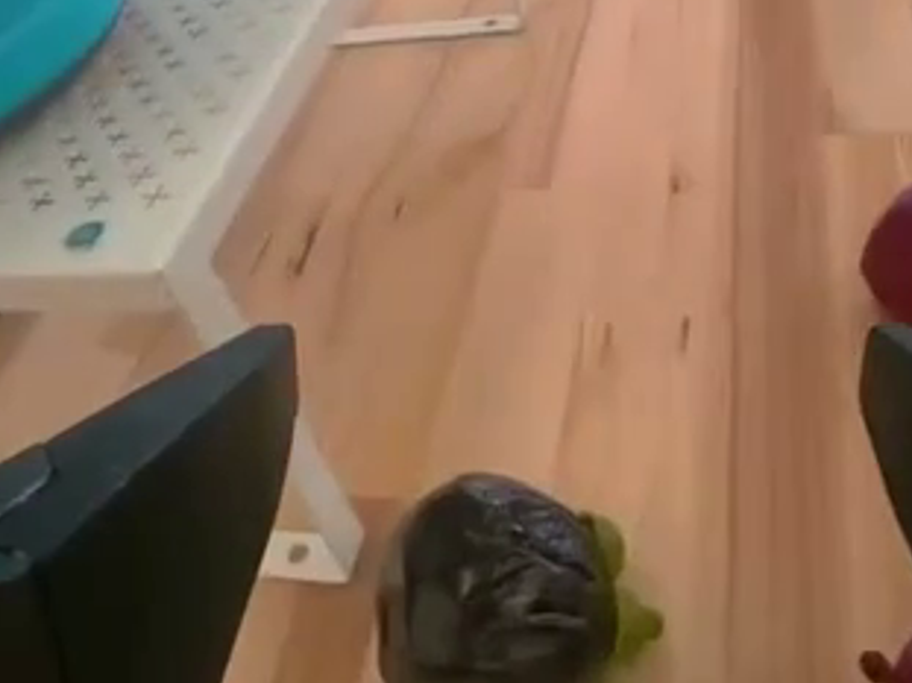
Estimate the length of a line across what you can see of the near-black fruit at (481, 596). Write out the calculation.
Real size ≈ 5.8 cm
Edges: (376, 596), (617, 596)
Size in the image = 617 - 376 = 241 px
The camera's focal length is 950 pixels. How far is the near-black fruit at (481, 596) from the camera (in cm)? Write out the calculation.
Distance from the camera = focal length × real size / size in the image = 950 × 5.8 / 241 = 22.9 cm
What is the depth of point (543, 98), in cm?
45.4
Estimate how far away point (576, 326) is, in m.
0.343
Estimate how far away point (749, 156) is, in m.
0.391
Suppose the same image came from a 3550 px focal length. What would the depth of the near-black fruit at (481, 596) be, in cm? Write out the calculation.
Distance from the camera = focal length × real size / size in the image = 3550 × 5.8 / 241 = 85.4 cm
